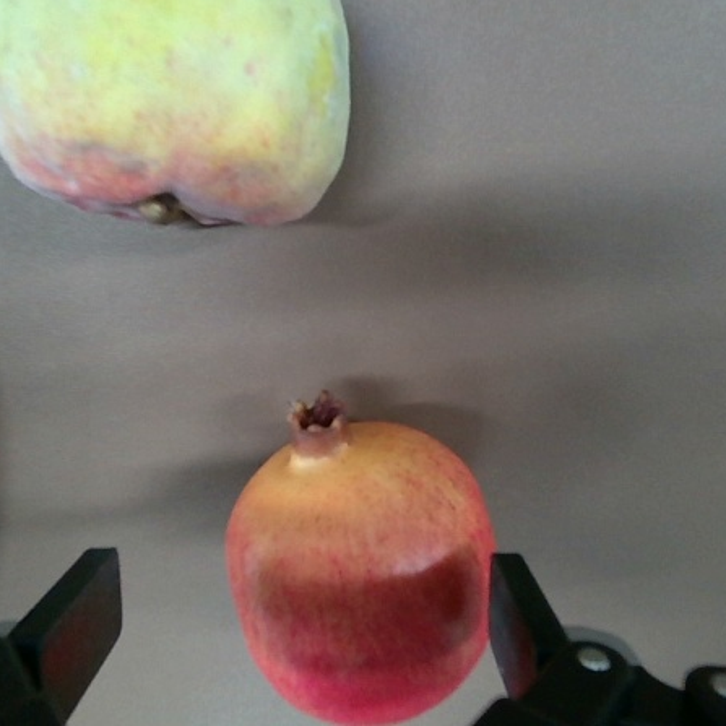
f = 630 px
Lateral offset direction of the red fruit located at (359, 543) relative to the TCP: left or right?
right
